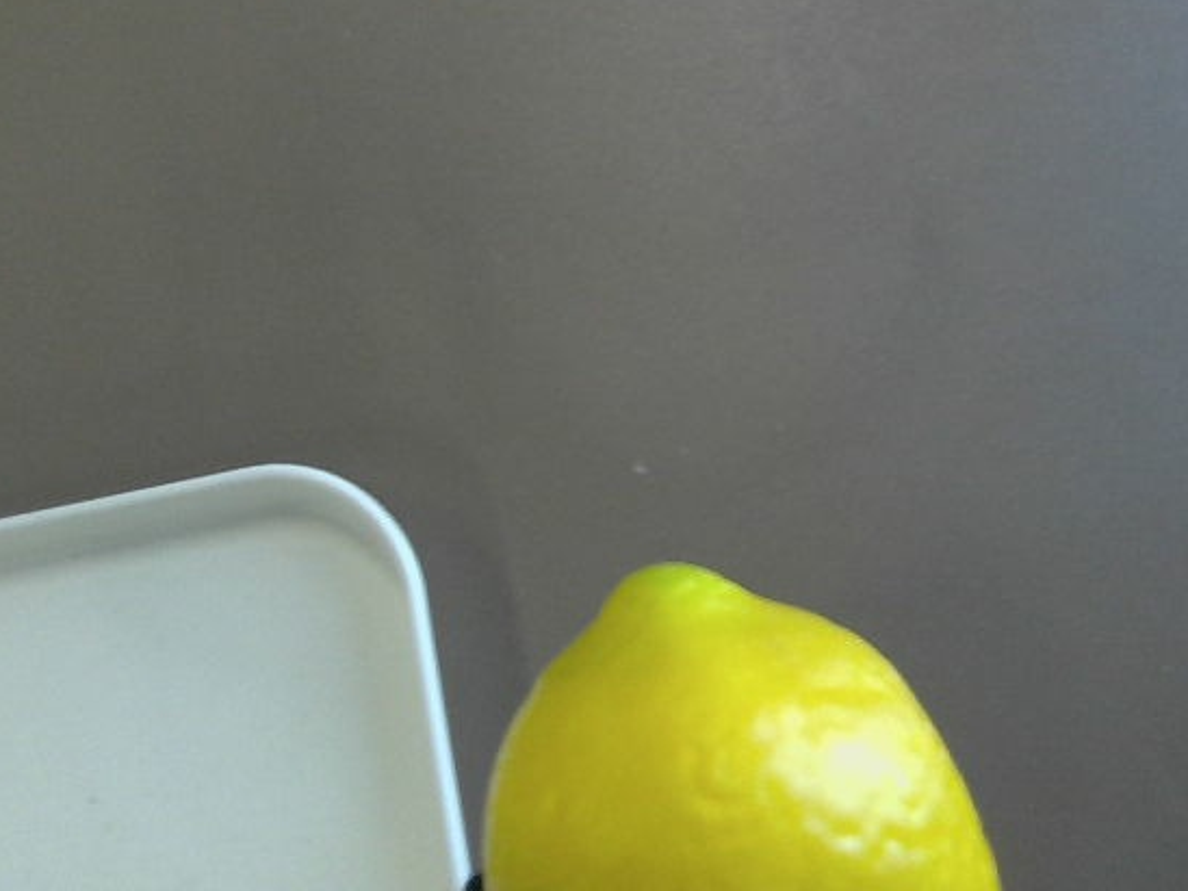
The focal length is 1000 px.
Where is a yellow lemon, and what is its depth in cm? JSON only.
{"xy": [716, 740], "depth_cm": 12.1}
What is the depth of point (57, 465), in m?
0.24
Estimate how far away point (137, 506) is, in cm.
22.8
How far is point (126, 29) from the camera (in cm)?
26.3
